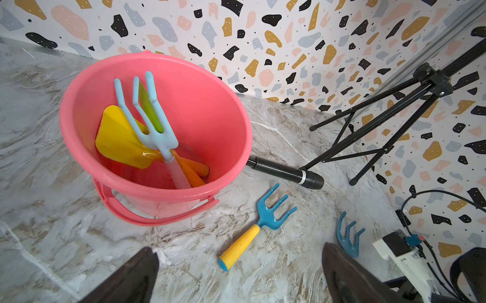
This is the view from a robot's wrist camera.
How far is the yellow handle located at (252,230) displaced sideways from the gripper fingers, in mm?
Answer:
right: 25
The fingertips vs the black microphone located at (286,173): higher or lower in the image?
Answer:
lower
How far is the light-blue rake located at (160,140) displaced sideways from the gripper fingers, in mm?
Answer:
left: 117
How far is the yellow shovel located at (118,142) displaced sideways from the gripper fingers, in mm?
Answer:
left: 166
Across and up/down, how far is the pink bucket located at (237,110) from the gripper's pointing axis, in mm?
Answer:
left: 4, then up: 30
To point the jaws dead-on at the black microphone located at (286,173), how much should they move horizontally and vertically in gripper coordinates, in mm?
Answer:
right: 120, then down: 145
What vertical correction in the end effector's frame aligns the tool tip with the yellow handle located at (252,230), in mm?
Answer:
down: 192
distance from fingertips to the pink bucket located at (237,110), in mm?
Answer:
206
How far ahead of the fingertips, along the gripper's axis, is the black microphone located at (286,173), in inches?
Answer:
12.3
